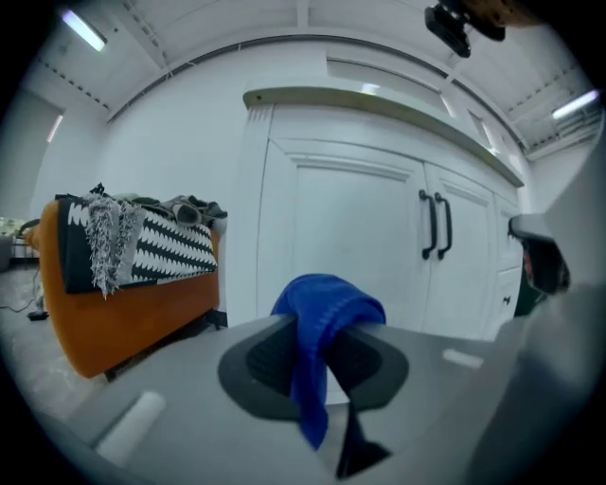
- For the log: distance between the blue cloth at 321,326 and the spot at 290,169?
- Approximately 0.209 meters.
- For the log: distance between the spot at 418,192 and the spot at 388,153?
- Approximately 0.086 meters.
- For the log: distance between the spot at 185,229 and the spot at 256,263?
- Approximately 0.408 meters.
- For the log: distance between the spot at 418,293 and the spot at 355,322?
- Approximately 0.201 meters.
